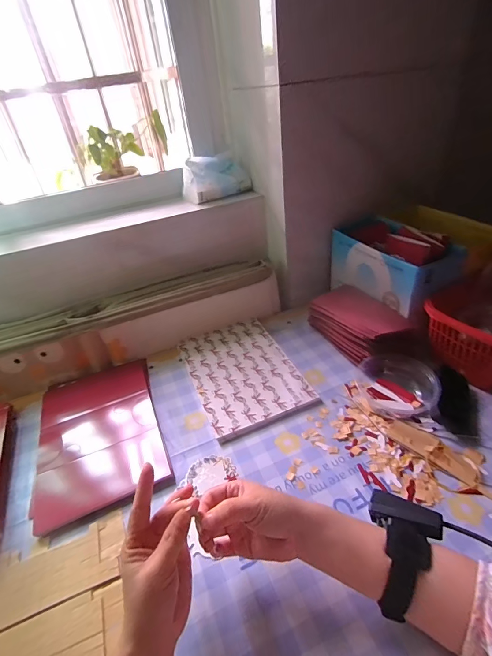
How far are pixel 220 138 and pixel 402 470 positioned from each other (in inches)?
28.72

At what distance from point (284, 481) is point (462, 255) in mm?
476

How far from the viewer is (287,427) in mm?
518

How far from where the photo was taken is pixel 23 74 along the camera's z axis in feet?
2.669

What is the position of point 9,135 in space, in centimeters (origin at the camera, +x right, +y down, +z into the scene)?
(-57.4, -46.7, 83.9)

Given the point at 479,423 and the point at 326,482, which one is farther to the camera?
the point at 479,423

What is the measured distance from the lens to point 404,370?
1.774 feet

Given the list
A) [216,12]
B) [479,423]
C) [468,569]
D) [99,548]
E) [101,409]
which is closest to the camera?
[468,569]

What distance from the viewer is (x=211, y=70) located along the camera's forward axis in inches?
27.46

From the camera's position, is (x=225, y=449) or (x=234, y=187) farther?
(x=234, y=187)

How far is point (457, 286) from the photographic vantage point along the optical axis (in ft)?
1.980

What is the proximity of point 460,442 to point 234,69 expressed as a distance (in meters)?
0.739

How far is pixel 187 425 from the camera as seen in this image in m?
0.542

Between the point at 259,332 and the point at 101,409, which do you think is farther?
the point at 259,332

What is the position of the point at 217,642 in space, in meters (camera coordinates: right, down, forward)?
(-0.027, 0.298, 0.328)

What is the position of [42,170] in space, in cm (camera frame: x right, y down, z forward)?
(-53.3, -41.2, 90.7)

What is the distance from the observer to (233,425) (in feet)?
1.714

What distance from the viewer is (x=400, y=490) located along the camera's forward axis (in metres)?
0.426

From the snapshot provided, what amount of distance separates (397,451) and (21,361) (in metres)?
0.628

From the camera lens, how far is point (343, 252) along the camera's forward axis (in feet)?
2.283

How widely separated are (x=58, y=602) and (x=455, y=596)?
0.386 meters

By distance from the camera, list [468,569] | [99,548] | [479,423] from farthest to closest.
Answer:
[479,423]
[99,548]
[468,569]

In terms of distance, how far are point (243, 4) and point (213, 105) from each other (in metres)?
0.186
